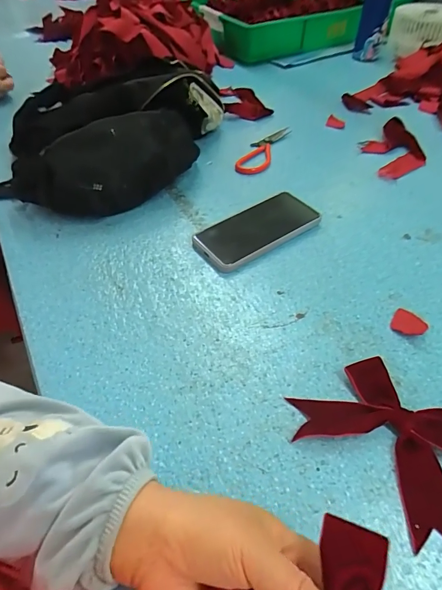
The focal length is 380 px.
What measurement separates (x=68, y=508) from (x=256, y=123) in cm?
68.3

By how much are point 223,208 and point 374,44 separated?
2.133ft

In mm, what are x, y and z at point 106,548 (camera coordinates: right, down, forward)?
(-64, 141, 214)

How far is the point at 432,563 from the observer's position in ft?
0.877

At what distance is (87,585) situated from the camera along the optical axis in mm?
222

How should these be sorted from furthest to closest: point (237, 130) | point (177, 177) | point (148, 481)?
point (237, 130) > point (177, 177) > point (148, 481)

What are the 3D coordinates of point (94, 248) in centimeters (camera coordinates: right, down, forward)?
(-16.1, -6.0, 48.8)

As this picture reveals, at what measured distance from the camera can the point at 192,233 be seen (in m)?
0.506

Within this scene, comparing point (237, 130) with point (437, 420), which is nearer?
point (437, 420)

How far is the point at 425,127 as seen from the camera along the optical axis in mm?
680

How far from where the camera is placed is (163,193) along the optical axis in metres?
0.562

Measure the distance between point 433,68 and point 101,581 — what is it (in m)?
0.952

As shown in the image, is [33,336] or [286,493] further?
[33,336]

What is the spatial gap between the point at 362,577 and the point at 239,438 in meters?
0.136

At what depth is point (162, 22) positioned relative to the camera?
29.23 inches

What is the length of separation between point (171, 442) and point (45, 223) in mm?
355

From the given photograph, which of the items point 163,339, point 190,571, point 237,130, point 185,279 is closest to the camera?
point 190,571

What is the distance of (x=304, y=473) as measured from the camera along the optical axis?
30.8 centimetres

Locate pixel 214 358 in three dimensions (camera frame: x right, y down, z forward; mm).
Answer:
(-6, 63, 381)

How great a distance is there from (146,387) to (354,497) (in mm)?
197

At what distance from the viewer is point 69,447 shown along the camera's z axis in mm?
238

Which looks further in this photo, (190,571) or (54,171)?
(54,171)

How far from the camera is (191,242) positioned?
49.2 centimetres
